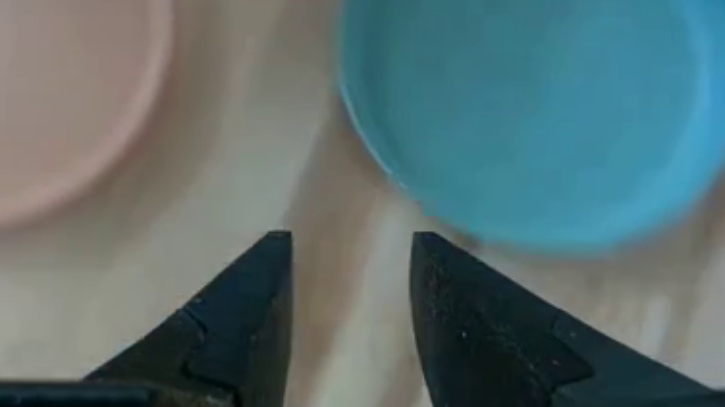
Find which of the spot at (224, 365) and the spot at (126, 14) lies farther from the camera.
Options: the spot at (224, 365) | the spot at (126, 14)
the spot at (126, 14)
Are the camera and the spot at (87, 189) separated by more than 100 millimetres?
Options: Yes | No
Yes
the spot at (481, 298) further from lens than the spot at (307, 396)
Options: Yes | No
No
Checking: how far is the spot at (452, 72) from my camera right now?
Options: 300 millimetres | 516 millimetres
300 millimetres
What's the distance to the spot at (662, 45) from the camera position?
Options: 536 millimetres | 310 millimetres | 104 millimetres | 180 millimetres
310 millimetres
